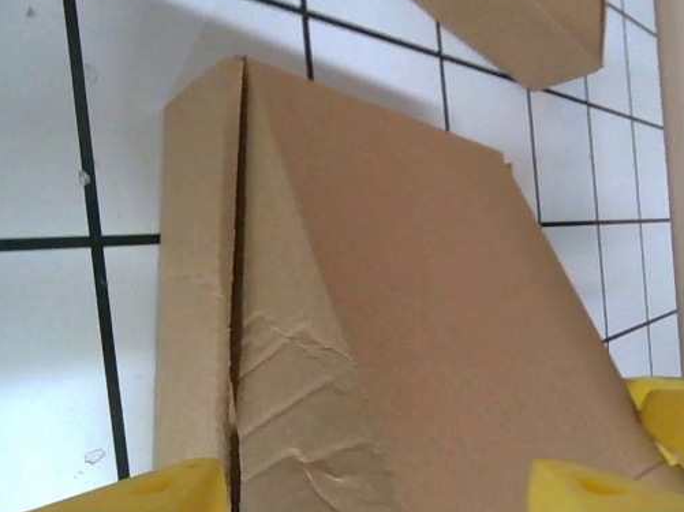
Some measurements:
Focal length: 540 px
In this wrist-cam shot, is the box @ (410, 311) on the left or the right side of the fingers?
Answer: Right
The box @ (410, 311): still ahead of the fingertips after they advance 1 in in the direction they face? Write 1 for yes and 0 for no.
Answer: 1
